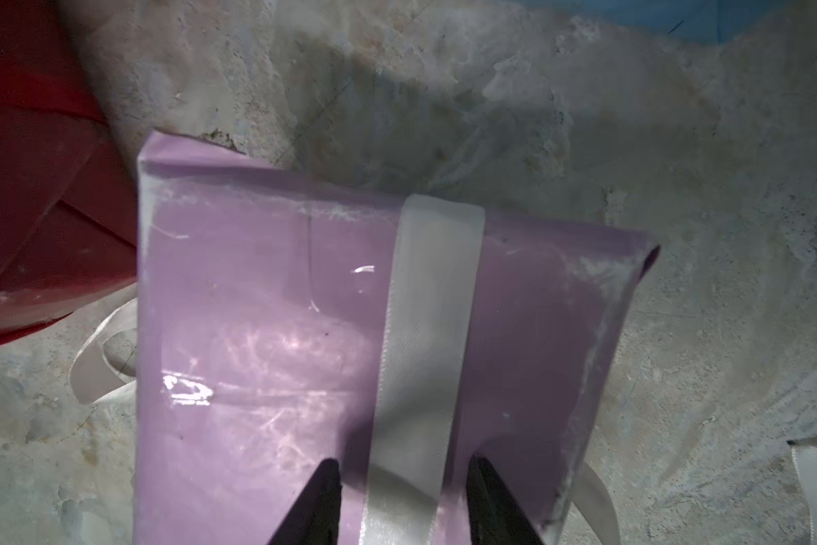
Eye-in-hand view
Q: Locate the white ribbon @ (x=432, y=305) first; is the lilac box @ (x=241, y=323) on its left or right side in the image?
A: left
Q: Would the gripper's fingertips be short of the lilac box @ (x=241, y=323) after a 3 centimetres push forward? Return a boolean.
A: false
